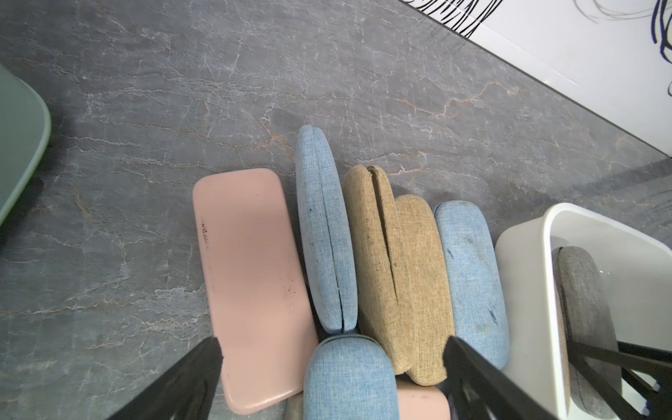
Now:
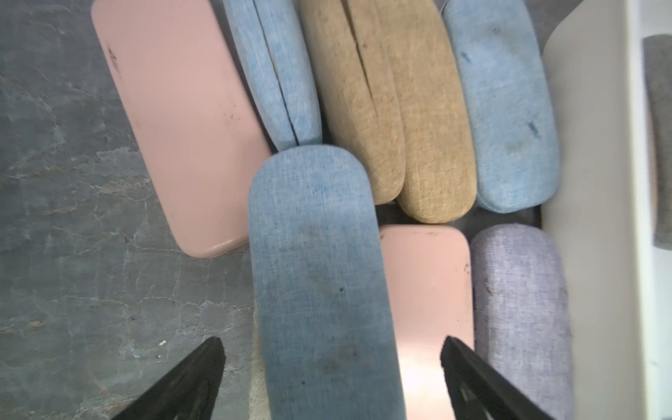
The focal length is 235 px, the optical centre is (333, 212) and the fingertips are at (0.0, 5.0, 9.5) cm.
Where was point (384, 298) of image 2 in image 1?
out of view
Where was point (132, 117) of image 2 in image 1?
[210, 281]
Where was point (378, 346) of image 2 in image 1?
out of view
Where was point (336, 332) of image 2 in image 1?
out of view
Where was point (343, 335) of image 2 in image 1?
out of view
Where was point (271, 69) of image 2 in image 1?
[334, 278]
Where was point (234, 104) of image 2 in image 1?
[292, 280]
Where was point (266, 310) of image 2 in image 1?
out of view
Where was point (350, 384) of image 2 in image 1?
out of view
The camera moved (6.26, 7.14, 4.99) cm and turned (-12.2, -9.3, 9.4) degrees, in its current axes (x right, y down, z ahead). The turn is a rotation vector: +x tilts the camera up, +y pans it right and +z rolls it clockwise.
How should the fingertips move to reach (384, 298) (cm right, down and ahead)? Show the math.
Same point in image 1: out of view, so can't triangulate
Depth by eye ≈ 10.6 cm
Right of the camera ≈ 2.3 cm
Down from the camera ≈ 3.6 cm
Offset = (right, down, depth) − fingertips = (2.3, 3.6, 10.6) − (0.0, 5.0, 9.5) = (2.3, -1.4, 1.1) cm
Between the fingers? no
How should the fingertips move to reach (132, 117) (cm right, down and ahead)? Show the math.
Same point in image 1: (210, 281)
Lens distortion: small
Corrected for the turn = (210, 281) rotated by (12.2, 9.3, -9.4) degrees = (267, 241)
Disparity in x = 267 − 132 = 135 px
Pixels from centre = 267 − 333 = -66 px
Depth = (focal length × move right − pixels from centre × move ahead) / disparity = (235 × 6.26 − (-66) × 4.99) / 135 = (1471.1 − (-329.34)) / 135 = 1800.44 / 135 = 13.3 cm
Right of the camera ≈ -11.4 cm
Down from the camera ≈ -5.0 cm
Offset = (right, down, depth) − fingertips = (-11.4, -5.0, 13.3) − (0.0, 5.0, 9.5) = (-11.4, -10.0, 3.8) cm
Between the fingers? no
